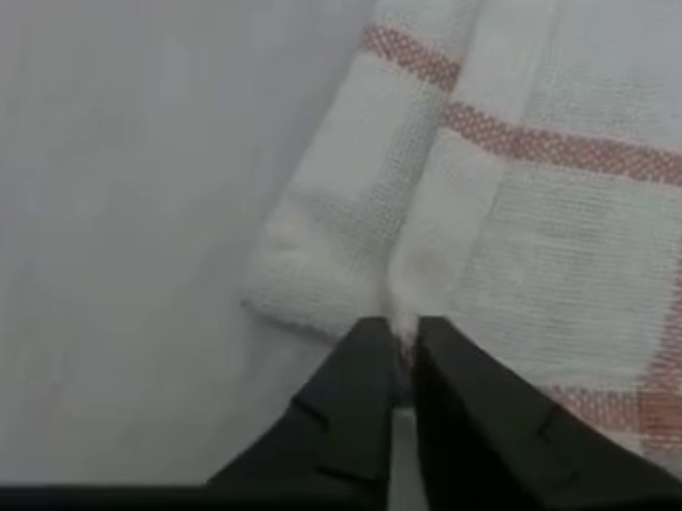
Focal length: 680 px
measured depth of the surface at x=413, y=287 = 12.1 centimeters
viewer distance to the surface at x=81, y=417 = 11.8 centimeters
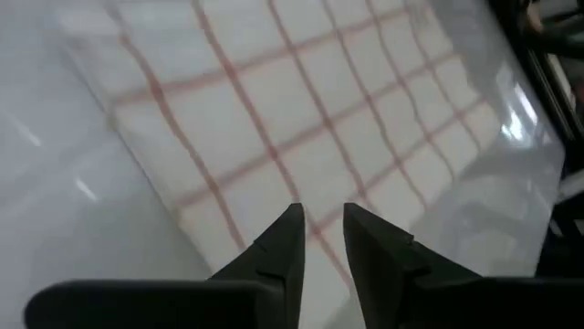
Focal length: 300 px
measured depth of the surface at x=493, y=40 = 47.4 centimeters
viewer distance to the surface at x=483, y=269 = 35.3 centimeters
